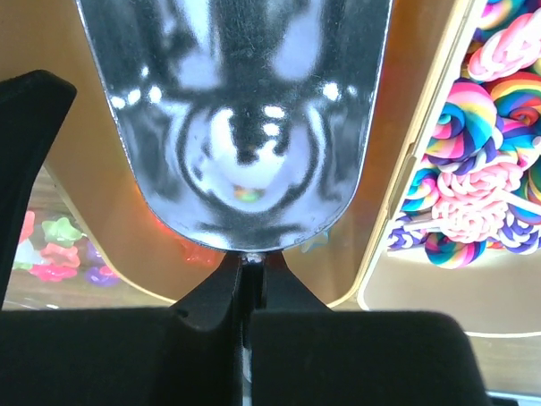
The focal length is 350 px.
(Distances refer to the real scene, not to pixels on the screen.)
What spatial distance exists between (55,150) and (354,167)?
0.286 feet

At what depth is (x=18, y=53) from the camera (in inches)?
3.48

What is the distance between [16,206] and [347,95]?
0.088 metres

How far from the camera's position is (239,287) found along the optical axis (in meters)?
0.095

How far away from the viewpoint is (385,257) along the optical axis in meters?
0.181

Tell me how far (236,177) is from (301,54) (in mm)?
32

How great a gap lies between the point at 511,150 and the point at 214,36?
0.097 meters

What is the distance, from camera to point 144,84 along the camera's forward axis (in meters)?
0.073

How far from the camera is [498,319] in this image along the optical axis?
16.4cm

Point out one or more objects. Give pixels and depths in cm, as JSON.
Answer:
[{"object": "cream tray", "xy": [431, 301], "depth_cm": 17.1}]

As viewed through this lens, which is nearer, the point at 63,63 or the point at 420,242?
the point at 63,63

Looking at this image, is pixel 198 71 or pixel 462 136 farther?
pixel 462 136

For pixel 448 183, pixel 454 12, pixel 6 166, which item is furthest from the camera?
pixel 448 183

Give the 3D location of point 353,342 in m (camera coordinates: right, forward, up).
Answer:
(0.008, 0.032, -0.013)

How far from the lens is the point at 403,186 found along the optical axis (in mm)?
94

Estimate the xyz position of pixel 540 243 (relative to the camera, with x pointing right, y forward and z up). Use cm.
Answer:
(10.9, 14.0, -1.6)

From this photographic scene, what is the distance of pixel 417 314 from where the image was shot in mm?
34

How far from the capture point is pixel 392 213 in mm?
104
